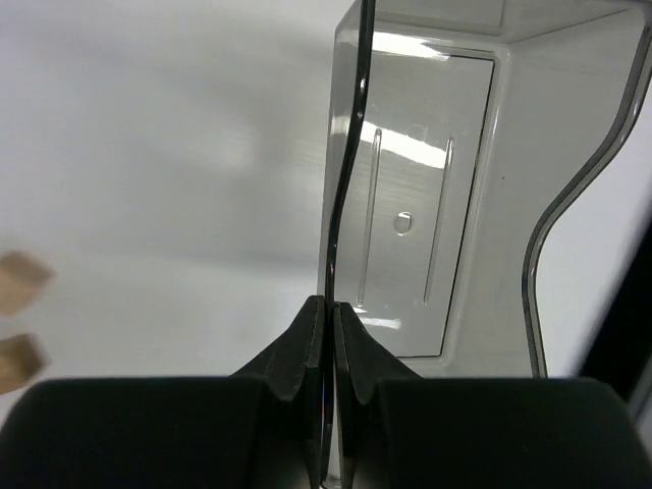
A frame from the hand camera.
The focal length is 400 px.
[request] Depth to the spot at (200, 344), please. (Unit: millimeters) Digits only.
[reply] 331
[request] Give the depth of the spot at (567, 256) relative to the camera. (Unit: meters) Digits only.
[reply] 0.370
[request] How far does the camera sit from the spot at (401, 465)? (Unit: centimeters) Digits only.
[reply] 3.0
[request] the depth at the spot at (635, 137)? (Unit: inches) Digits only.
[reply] 13.7
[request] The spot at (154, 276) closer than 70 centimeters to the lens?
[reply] yes
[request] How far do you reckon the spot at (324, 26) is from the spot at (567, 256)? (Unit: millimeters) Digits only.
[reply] 291
